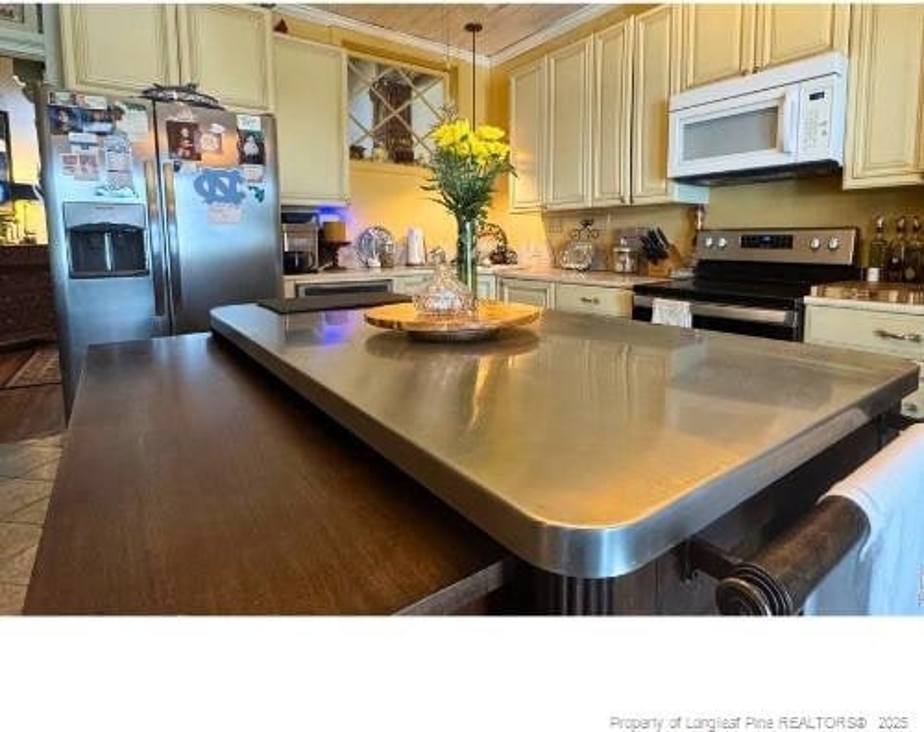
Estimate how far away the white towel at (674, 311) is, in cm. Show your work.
Edges: (651, 310), (692, 315)
Real size ≈ 18.5 cm
Size in pixels = √((692 - 651)² + (315 - 310)²) = 41 px
Focal length ≈ 620 px
Depth = focal length × real size / size in pixels = 620 × 18.5 / 41 = 279.8 cm
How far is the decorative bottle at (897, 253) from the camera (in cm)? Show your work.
Edges: (898, 217), (894, 281)
Real size ≈ 26.7 cm
Size in pixels = √((898 - 894)² + (281 - 217)²) = 64 px
Depth = focal length × real size / size in pixels = 620 × 26.7 / 64 = 258.7 cm
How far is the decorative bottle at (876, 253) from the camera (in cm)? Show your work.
Edges: (879, 216), (876, 281)
Real size ≈ 27.7 cm
Size in pixels = √((879 - 876)² + (281 - 216)²) = 65 px
Depth = focal length × real size / size in pixels = 620 × 27.7 / 65 = 264.2 cm
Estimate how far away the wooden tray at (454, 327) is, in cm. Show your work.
Edges: (365, 321), (541, 316)
Real size ≈ 35.2 cm
Size in pixels = √((541 - 365)² + (321 - 316)²) = 176 px
Depth = focal length × real size / size in pixels = 620 × 35.2 / 176 = 124.0 cm
